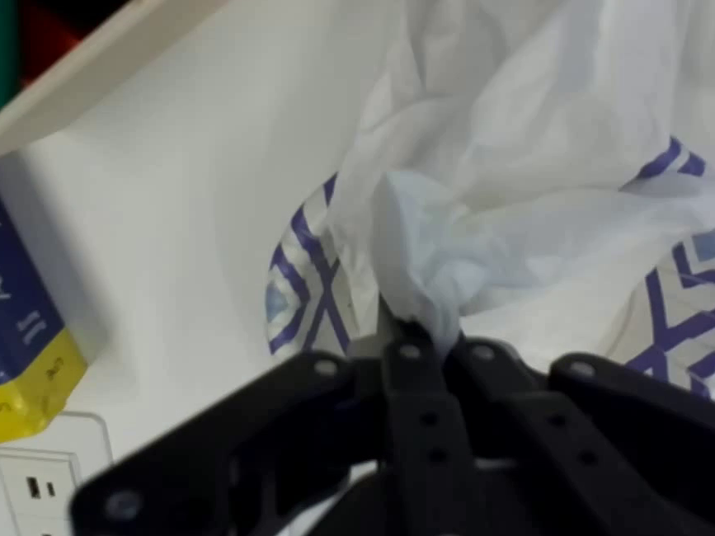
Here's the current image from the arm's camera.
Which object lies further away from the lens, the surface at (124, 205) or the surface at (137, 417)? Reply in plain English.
The surface at (137, 417) is further away.
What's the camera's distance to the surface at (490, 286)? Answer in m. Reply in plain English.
Approximately 0.154 m.
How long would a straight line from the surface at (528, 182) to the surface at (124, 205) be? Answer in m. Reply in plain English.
My estimate is 0.146 m.
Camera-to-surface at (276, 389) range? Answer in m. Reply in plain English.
Its depth is about 0.113 m.
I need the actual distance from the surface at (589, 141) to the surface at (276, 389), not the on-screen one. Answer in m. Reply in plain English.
Close to 0.101 m.
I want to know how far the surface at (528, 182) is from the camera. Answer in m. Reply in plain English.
0.159 m or so.
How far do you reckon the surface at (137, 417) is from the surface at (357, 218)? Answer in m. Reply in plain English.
That's roughly 0.163 m.
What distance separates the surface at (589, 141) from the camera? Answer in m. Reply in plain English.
The camera is 0.158 m from the surface at (589, 141).
